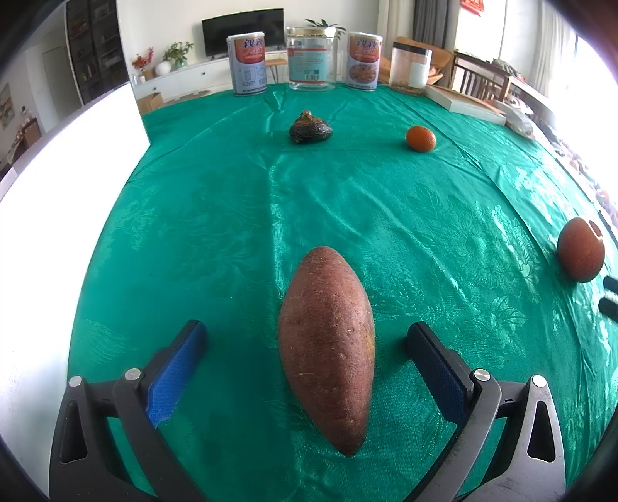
**Question:** need distance point (501, 192) to point (191, 279)
Measure in cm. Number only.
**Answer:** 29.7

**Question:** From where this photo was taken, how far away is point (230, 222)? Measure in cm. Number only.
**Answer:** 15.5

**Question:** Tell me which of point (331, 234) and point (278, 447) is more distant from the lens.
**Answer:** point (331, 234)

**Question:** depth of point (501, 192)
Measure in cm. Number only.
**Answer:** 18.7

**Question:** how far is point (230, 222) from point (453, 157) in real life
Measure in cm. Number only.
**Answer:** 24.7

**Question:** Estimate the camera's range to point (191, 279). Measure in cm. Number only.
**Answer:** 12.9

